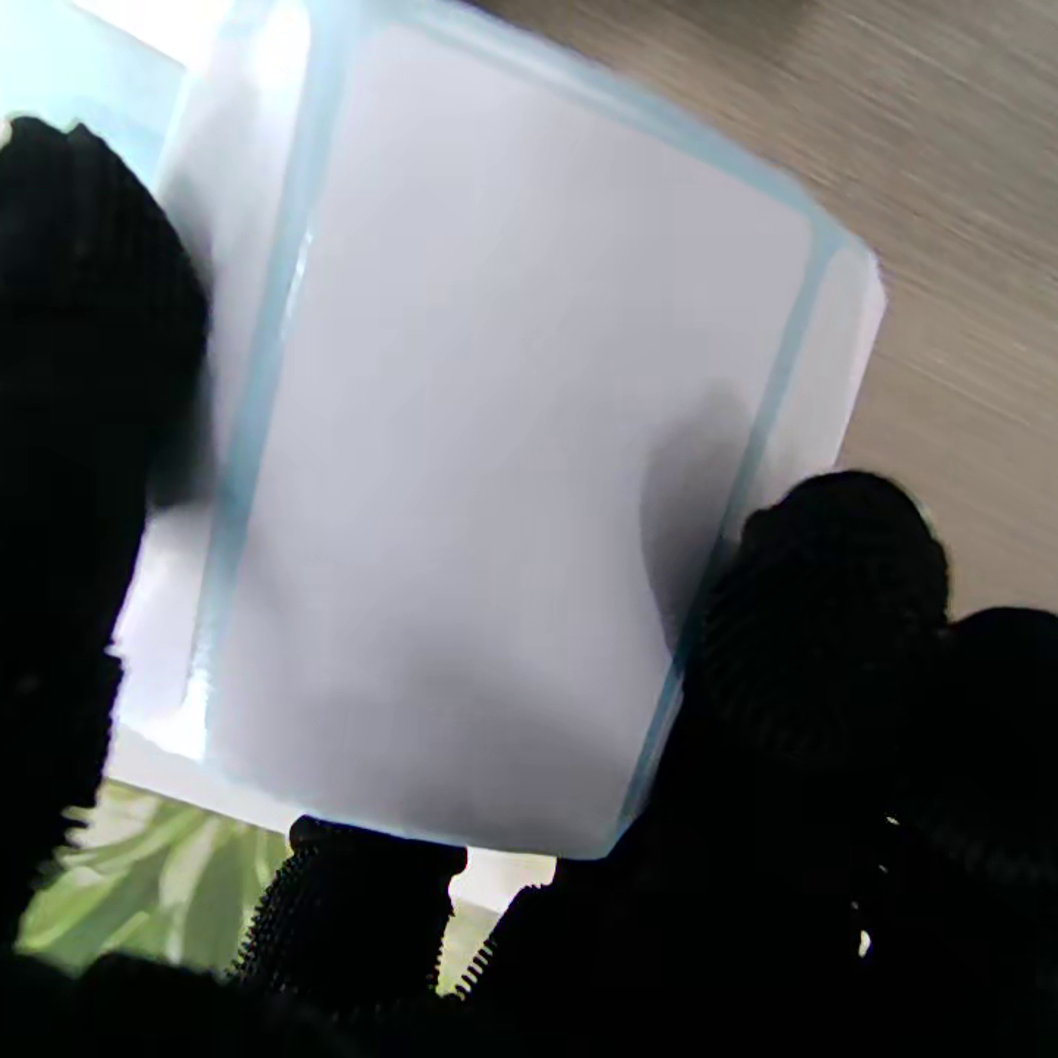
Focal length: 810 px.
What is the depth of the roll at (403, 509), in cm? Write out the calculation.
Real size ≈ 8.3 cm
Edge pixels: (275, 799), (601, 68)
Size in pixels = √((601 - 275)² + (799 - 68)²) = 800 px
Depth = focal length · real size / size in pixels = 810 · 8.3 / 800 = 8.4 cm
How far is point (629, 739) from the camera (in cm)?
9.7
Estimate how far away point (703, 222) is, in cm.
8.3
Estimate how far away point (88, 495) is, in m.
0.066
